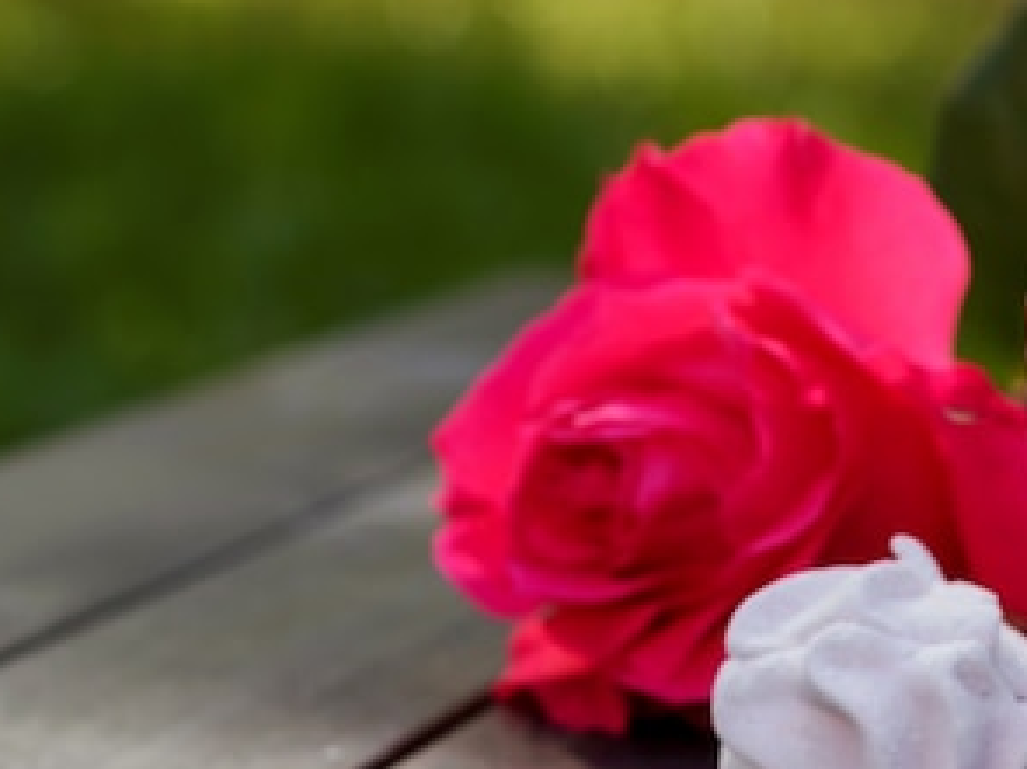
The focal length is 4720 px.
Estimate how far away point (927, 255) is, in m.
0.619
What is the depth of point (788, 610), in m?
0.578
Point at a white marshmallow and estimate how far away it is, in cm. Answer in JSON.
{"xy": [882, 718], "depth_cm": 56.6}
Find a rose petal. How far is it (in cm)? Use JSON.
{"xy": [788, 231], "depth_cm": 62.7}
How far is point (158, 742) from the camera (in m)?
0.620
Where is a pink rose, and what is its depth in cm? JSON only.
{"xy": [736, 426], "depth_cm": 61.4}
